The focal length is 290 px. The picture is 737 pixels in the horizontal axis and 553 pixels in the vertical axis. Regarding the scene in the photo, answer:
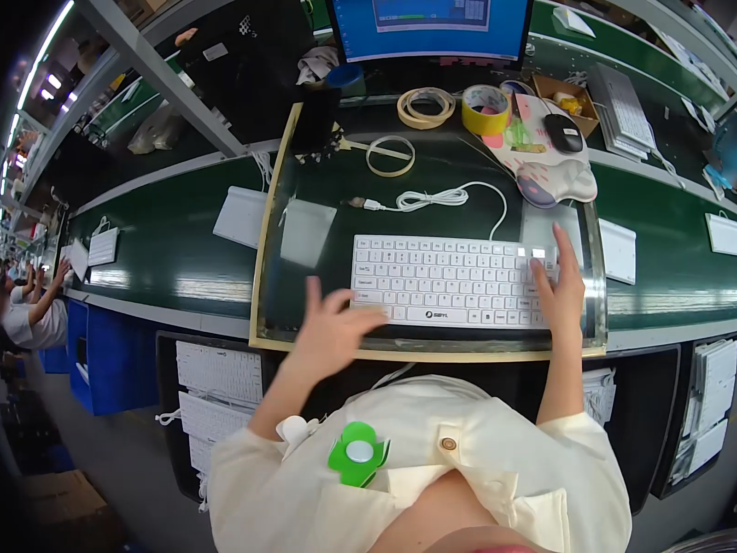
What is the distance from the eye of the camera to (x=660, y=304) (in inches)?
15.26

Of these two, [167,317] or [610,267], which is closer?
[610,267]

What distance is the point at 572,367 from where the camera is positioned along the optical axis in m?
0.30

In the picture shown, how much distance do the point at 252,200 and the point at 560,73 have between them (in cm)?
90.2

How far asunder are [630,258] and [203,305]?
98.1 centimetres

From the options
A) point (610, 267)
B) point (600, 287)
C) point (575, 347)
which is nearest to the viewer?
point (575, 347)

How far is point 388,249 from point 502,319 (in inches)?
7.43

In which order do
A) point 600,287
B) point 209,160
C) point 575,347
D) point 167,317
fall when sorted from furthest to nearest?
point 209,160
point 167,317
point 600,287
point 575,347

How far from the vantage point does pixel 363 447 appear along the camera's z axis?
22.6 cm

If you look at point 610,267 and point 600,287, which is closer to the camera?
point 600,287

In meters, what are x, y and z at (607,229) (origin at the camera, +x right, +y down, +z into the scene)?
(0.494, -0.103, 0.433)

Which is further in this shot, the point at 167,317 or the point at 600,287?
the point at 167,317

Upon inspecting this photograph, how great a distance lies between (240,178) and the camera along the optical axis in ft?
5.66

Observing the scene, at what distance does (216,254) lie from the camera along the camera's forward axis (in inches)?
60.61

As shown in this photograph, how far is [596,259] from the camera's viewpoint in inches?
14.22

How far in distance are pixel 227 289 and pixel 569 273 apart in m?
0.64

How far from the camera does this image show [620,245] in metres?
0.43

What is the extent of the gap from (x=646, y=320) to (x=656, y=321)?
3.8 centimetres

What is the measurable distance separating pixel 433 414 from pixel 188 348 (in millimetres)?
644

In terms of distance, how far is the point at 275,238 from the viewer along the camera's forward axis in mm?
488

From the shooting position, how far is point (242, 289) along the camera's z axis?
57.3 centimetres

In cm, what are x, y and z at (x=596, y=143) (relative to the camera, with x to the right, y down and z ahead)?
(56.5, -35.0, 49.2)

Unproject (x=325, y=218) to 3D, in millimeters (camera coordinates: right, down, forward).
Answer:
(-87, -114, 552)
